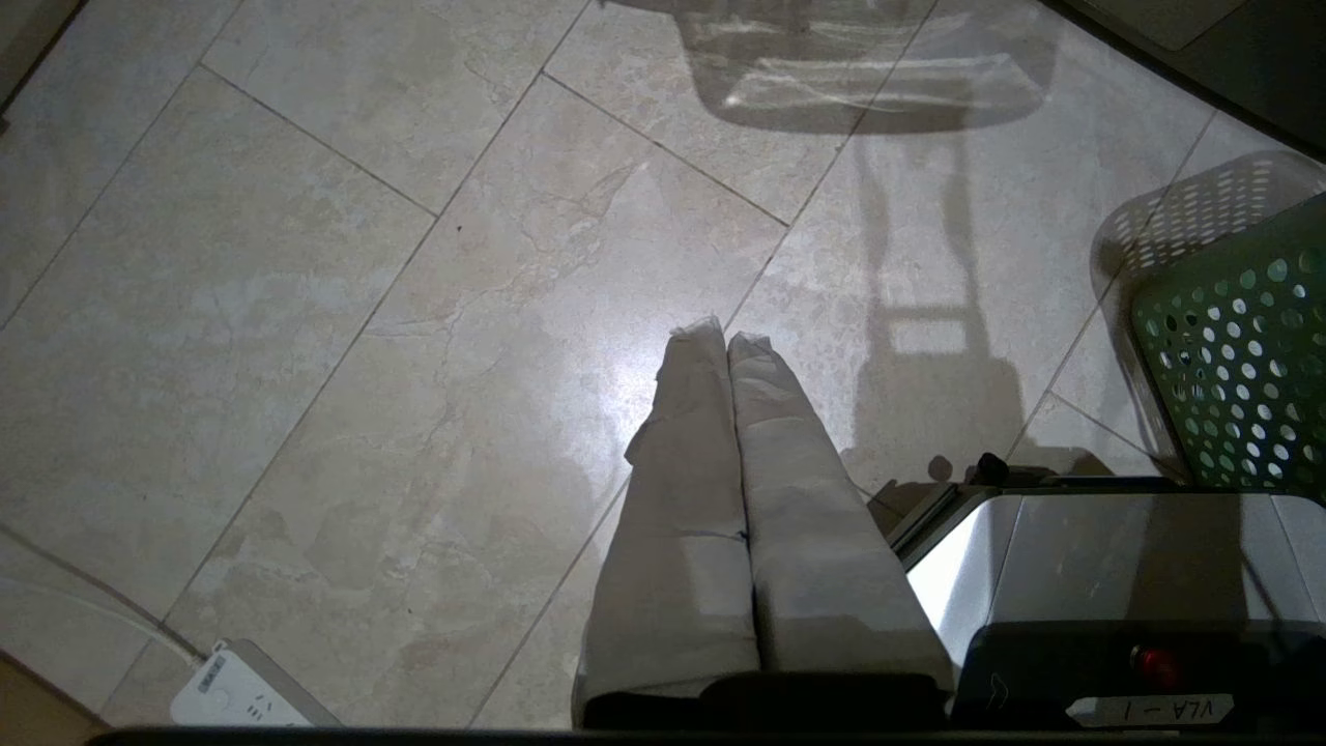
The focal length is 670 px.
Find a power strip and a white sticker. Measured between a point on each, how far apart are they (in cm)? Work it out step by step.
Power strip: at (241, 692), depth ≈ 71.2 cm
White sticker: at (1166, 711), depth ≈ 48.3 cm
Offset in the image plane ≈ 82.2 cm
Depth offset = 71.2 - 48.3 = 22.9 cm
Total distance = √(offset in the image plane² + depth offset²) = √(82.2² + 22.9²) = 85.3 cm
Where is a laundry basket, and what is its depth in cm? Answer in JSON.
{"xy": [1227, 317], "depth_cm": 61.3}
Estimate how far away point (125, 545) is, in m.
0.745
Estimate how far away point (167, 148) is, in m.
0.767
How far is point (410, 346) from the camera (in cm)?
75.1
